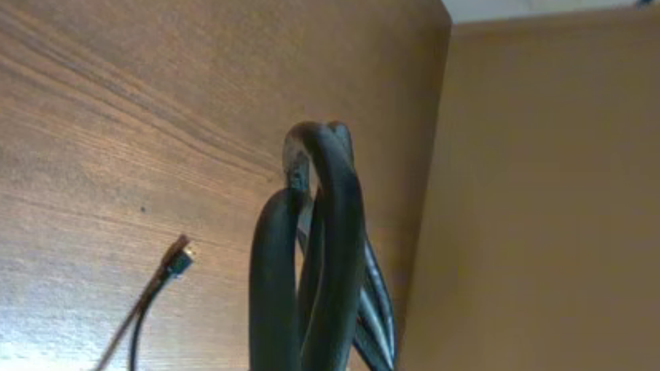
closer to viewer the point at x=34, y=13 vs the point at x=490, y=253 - The point at x=34, y=13
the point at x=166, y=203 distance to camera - 40.0 cm
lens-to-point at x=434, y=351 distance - 87.1 cm
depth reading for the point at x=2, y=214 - 29.1 cm
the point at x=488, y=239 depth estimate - 87.7 cm
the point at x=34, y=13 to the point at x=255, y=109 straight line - 22.0 cm
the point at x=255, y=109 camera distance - 49.0 cm
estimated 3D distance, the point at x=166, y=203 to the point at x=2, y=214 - 12.6 cm
